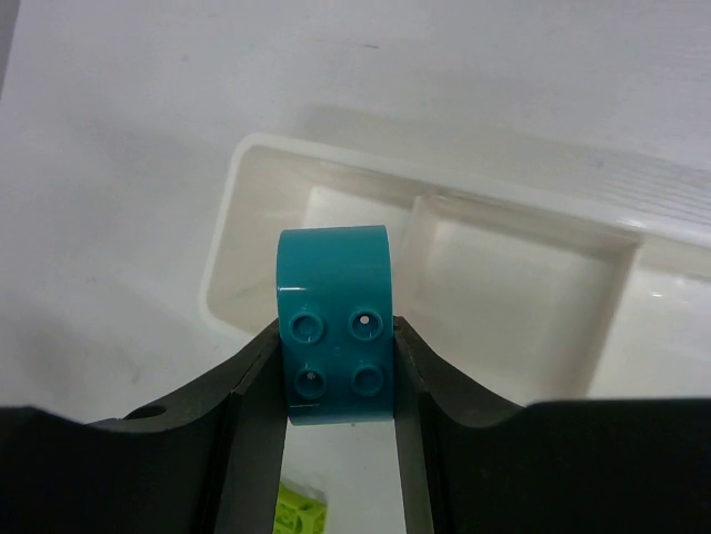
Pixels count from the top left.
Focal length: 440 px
**How far from the camera would you say point (104, 146) is?**
approx. 35.3 cm

**How far into the scene is point (563, 116), counting from the camera?**
approx. 20.4 cm

**Tell me if point (677, 358) is beyond 40 cm from the camera. True or false?**
false

**In this picture, how far from the camera is point (524, 32)?**
approx. 21.3 cm

